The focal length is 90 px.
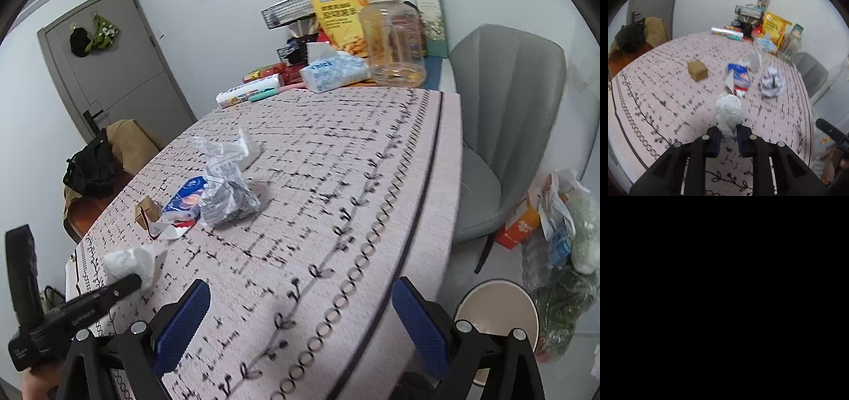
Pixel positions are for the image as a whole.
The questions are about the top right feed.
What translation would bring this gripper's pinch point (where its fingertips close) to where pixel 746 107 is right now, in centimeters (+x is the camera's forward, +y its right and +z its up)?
(4.9, 3.6, 1.4)

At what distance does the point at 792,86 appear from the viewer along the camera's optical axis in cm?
29.2

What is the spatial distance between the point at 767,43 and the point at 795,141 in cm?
49.8

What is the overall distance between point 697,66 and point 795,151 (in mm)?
284

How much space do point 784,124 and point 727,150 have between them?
13.9 centimetres

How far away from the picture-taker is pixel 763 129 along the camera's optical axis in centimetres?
15.5

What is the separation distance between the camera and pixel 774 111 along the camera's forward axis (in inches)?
7.46

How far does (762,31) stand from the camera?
20.91 inches

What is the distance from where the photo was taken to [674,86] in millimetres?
171

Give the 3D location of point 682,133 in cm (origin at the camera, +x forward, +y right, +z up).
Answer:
(12.0, -6.9, -5.6)

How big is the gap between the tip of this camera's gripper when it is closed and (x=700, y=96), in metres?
0.07

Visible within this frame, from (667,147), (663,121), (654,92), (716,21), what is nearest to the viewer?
(667,147)

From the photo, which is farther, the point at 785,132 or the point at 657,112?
the point at 785,132

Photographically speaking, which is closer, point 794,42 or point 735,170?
point 735,170

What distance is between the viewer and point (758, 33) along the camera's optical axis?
560mm

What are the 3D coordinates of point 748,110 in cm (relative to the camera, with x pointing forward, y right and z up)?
(17.6, 3.8, -2.6)

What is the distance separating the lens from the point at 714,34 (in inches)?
18.70

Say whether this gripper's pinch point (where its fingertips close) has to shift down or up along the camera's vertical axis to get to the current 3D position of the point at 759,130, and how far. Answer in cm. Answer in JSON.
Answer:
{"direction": "down", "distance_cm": 2.6}

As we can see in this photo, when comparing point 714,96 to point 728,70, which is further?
point 728,70

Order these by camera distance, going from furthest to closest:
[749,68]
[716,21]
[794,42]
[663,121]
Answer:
[716,21] → [794,42] → [749,68] → [663,121]

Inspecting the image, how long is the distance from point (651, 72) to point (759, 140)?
10.87 inches

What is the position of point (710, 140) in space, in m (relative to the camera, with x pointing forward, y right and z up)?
(0.075, -0.016, -0.039)

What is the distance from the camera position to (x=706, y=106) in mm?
161

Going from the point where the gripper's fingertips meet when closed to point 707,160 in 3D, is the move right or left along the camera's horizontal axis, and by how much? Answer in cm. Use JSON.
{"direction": "left", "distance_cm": 2.9}

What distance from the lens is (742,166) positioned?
10.7 centimetres

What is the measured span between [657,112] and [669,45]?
12.70 inches

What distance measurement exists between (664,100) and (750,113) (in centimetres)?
16.6
